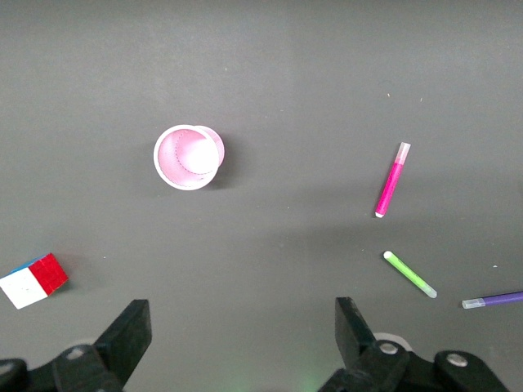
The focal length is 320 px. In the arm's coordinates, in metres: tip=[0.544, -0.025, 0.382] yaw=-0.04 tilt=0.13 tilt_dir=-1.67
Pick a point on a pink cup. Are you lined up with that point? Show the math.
Pink cup: pixel (189, 151)
Spot straight below the gripper: (259, 186)
Gap right in the picture ≈ -0.115 m
Gap up in the picture ≈ 0.062 m
Picture right, in the arm's axes = (cos(yaw), sin(yaw)) = (cos(-0.04), sin(-0.04)) = (0.999, -0.040)
Picture up, in the arm's axes = (-sin(yaw), cos(yaw)) = (0.040, 0.999)
Move = gap right × picture right + gap up × picture up = -0.115 × (0.999, -0.040) + 0.062 × (0.040, 0.999) = (-0.112, 0.067) m
New position = tip + move = (0.544, -0.025) + (-0.112, 0.067) = (0.432, 0.042) m
Distance to move = √((-0.112)² + 0.067²) = 0.131 m
Lined up (within 0.02 m)? 0.131 ≥ 0.02, so no
